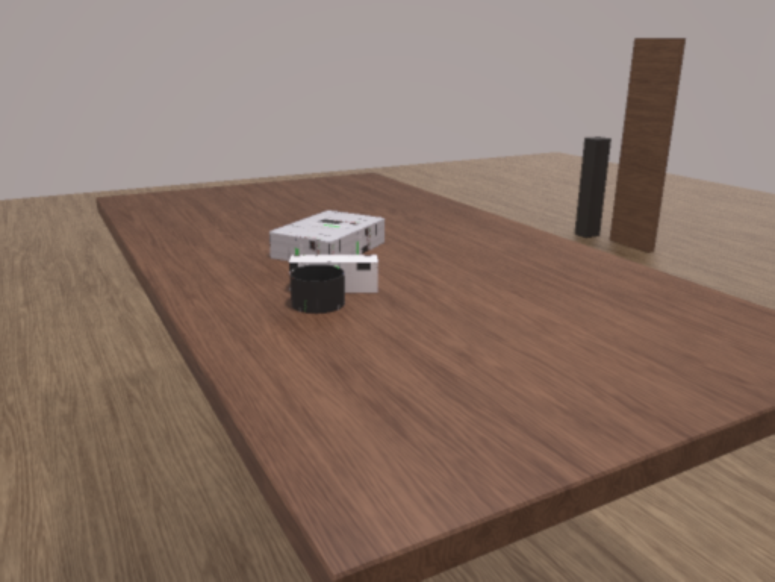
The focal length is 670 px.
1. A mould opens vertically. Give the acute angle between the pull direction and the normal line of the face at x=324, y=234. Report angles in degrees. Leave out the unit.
2
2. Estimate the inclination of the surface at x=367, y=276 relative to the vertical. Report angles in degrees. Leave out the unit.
0
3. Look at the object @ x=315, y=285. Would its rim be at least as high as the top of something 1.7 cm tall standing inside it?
Yes
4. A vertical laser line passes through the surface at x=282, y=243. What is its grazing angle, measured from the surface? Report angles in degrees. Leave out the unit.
1
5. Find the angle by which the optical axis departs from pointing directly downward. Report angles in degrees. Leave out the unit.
70
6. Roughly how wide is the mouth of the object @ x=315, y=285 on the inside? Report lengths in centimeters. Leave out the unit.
5.9
